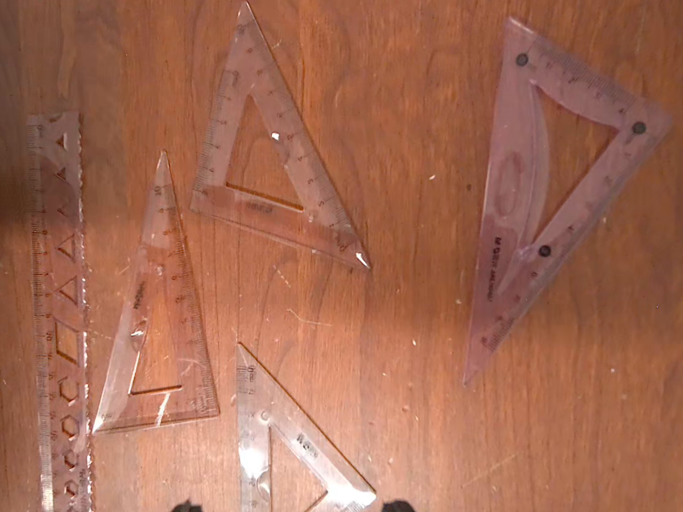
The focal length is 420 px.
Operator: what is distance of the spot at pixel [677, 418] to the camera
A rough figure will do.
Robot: Maybe 16 cm.
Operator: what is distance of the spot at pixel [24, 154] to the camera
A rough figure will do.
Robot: Maybe 20 cm.
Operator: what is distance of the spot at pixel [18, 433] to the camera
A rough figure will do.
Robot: Maybe 20 cm.
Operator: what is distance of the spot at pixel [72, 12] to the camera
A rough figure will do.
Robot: Maybe 20 cm.
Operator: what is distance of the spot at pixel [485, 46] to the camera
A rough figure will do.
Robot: Maybe 17 cm.
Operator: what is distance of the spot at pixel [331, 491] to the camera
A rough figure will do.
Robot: Maybe 18 cm.
